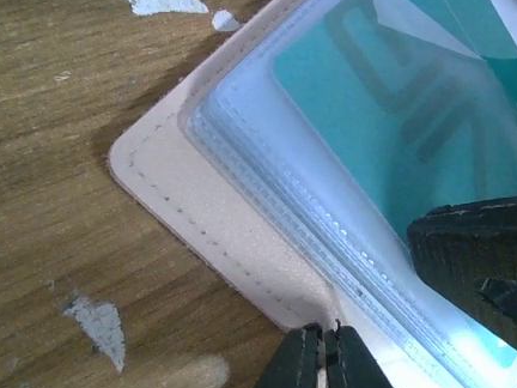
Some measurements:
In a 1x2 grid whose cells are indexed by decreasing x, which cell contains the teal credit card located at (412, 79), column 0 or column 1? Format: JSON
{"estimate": "column 0"}
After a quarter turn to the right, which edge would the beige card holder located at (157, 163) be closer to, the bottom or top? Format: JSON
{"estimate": "top"}
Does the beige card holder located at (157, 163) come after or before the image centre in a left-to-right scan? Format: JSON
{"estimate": "before"}
